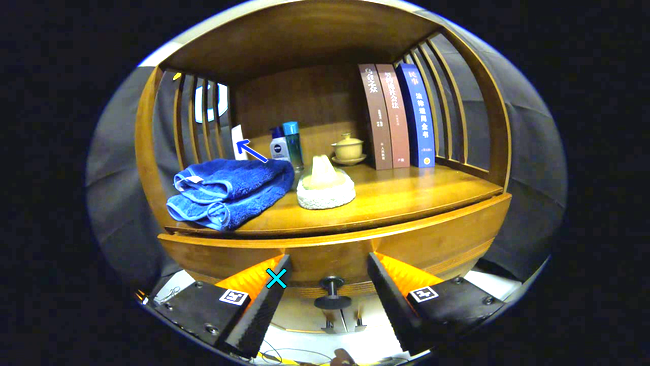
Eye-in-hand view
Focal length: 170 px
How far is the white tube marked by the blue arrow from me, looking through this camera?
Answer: 0.375 m
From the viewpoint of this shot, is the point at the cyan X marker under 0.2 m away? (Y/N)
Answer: Y
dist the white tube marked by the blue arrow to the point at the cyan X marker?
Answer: 0.404 m
